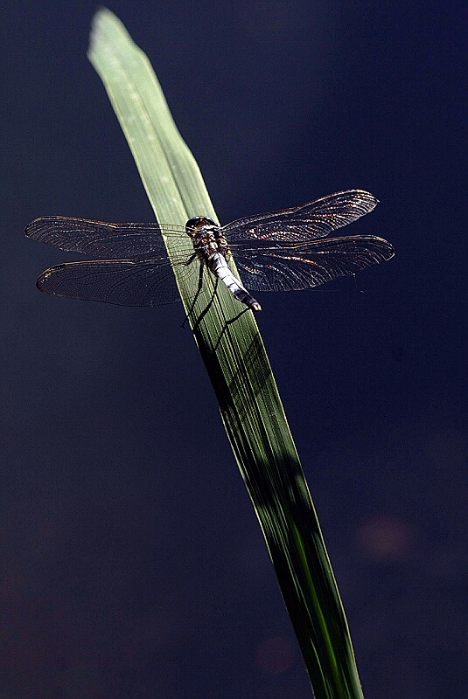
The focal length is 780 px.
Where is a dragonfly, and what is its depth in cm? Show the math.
Position in the image: (212, 250)
Edges: (41, 273), (387, 242)
Size in the image = √((387 - 41)² + (273 - 242)²) = 347 px
True size ≈ 7.1 cm
Depth = focal length · true size / size in the image = 780 · 7.1 / 347 = 16.0 cm
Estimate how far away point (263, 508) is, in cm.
12.8
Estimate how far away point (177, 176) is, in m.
0.16
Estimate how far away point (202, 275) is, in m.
0.15
